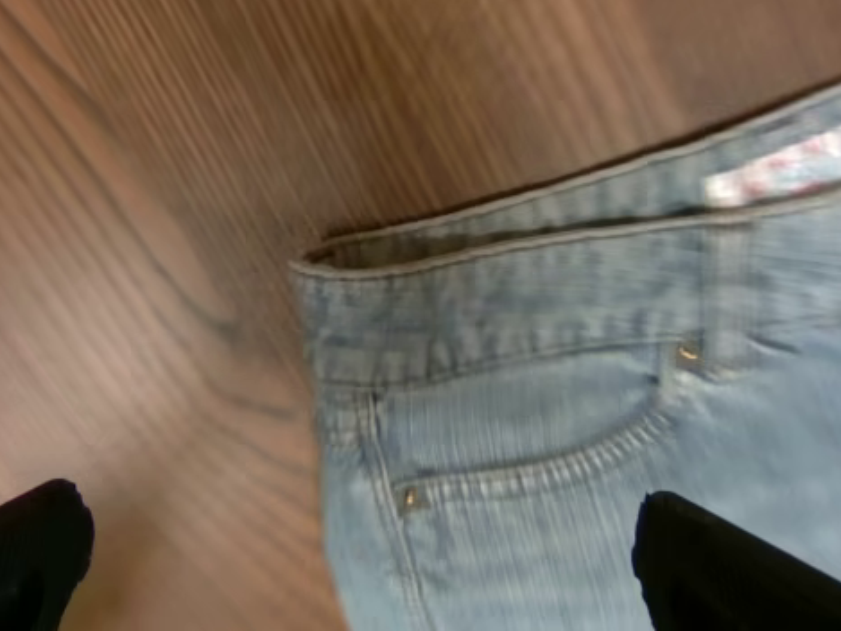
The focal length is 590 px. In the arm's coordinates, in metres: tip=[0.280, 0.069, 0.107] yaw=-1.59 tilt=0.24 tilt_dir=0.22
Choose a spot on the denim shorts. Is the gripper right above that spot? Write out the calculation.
Denim shorts: at (598, 343)
Going straight down, the gripper lands at: (379, 333)
Gap right in the image ≈ 0.076 m
Gap up in the image ≈ -0.001 m
Image right, in the arm's axes = (cos(yaw), sin(yaw)) = (cos(-1.59), sin(-1.59)) = (-0.019, -1.000)
Image up, in the arm's axes = (-sin(yaw), cos(yaw)) = (1.000, -0.019)
Move = gap right × image right + gap up × image up = 0.076 × (-0.019, -1.000) + (-0.001) × (1.000, -0.019) = (-0.002, -0.076) m
New position = tip + move = (0.280, 0.069) + (-0.002, -0.076) = (0.278, -0.007) m
Length of the move = √((-0.002)² + (-0.076)²) = 0.076 m
Lined up (within 0.02 m)? 0.076 ≥ 0.02, so no
